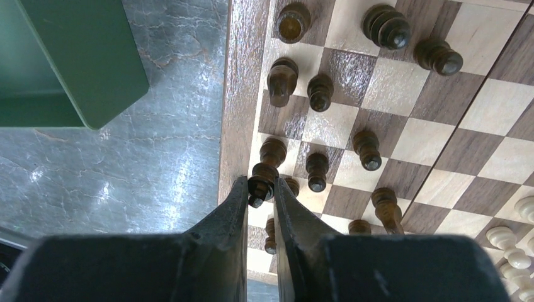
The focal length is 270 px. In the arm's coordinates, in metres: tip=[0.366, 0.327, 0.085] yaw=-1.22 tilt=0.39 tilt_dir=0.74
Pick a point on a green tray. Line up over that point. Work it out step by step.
Green tray: at (73, 77)
Where the gripper would land: (269, 156)
Gap right in the image: about -0.101 m
Gap up in the image: about 0.054 m
Image right, in the arm's axes = (cos(yaw), sin(yaw)) = (cos(-1.22), sin(-1.22)) = (0.344, -0.939)
Image up, in the arm's axes = (-sin(yaw), cos(yaw)) = (0.939, 0.344)
Move = gap right * image right + gap up * image up = -0.101 * (0.344, -0.939) + 0.054 * (0.939, 0.344) = (0.016, 0.113) m
New position = tip + move = (0.366, 0.327) + (0.016, 0.113) = (0.382, 0.440) m
Distance to move = sqrt(0.016^2 + 0.113^2) = 0.114 m
Lined up already (within 0.02 m)? 0.114 >= 0.02, so no
